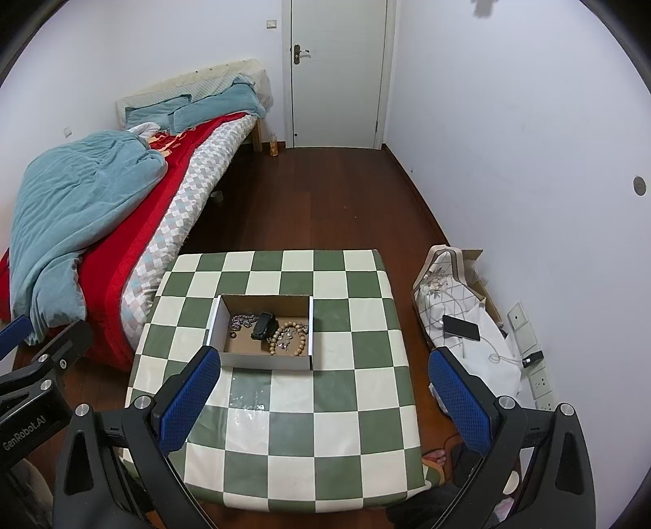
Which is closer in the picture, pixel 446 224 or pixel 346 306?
pixel 346 306

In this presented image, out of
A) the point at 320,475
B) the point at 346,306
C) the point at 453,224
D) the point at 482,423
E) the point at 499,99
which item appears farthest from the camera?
the point at 453,224

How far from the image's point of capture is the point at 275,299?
1.505 ft

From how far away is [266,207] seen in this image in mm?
1511

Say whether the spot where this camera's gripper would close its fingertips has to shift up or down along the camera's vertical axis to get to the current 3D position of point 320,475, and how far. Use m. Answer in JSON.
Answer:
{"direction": "down", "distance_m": 0.280}

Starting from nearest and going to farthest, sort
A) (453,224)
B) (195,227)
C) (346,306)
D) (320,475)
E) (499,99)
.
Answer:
1. (320,475)
2. (346,306)
3. (499,99)
4. (453,224)
5. (195,227)

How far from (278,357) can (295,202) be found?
1.329 meters

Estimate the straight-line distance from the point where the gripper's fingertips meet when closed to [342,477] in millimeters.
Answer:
335

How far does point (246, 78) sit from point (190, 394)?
2.269 meters

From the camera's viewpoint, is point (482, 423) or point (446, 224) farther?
point (446, 224)

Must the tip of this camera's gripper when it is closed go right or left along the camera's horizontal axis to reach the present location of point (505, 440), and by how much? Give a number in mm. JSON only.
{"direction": "right", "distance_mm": 53}

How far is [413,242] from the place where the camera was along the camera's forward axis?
1346 mm

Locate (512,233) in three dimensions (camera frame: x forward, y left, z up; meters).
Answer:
(0.724, -0.694, 0.160)

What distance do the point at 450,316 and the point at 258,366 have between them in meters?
0.655

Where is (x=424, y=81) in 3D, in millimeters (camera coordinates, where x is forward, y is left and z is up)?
(1149, -646, 1255)

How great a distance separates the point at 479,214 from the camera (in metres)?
0.930

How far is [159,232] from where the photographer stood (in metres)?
0.652

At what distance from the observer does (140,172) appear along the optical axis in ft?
2.307

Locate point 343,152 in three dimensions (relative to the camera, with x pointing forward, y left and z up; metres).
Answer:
(2.144, -0.180, 1.162)

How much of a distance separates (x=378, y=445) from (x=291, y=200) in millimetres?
1485

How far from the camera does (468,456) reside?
598 millimetres

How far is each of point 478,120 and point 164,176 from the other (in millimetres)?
1373

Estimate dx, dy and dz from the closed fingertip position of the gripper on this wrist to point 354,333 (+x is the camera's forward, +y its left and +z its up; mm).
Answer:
(354, -59, -76)

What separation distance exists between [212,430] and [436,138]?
1.618 m

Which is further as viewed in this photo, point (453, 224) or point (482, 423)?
point (453, 224)

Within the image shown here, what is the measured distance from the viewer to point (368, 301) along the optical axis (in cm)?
53.4

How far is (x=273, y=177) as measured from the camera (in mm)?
1778
